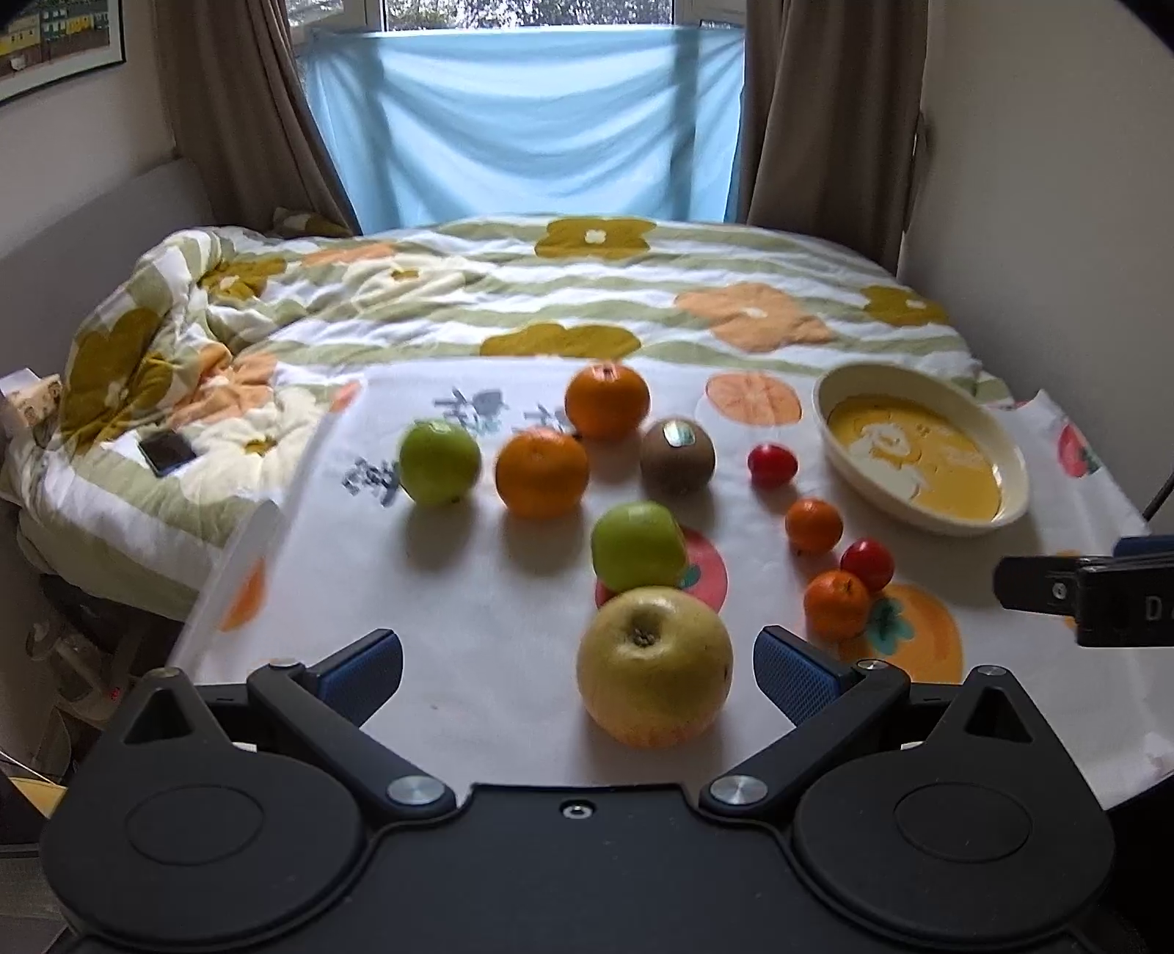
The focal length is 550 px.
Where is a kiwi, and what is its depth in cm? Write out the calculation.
Position in the image: (676, 456)
Edges: (639, 456), (715, 456)
Apparent size = 715 − 639 = 76 px
True size ≈ 4.9 cm
Distance = focal length × true size ÷ apparent size = 550 × 4.9 ÷ 76 = 35.5 cm
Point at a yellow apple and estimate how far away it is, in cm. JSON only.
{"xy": [654, 666], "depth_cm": 21.1}
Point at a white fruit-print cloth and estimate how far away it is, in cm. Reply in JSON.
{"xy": [476, 632], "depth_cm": 28.8}
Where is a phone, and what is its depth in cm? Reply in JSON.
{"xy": [166, 452], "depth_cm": 69.5}
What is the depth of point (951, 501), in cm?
34.4
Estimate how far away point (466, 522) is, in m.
0.344
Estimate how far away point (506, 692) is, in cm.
26.4
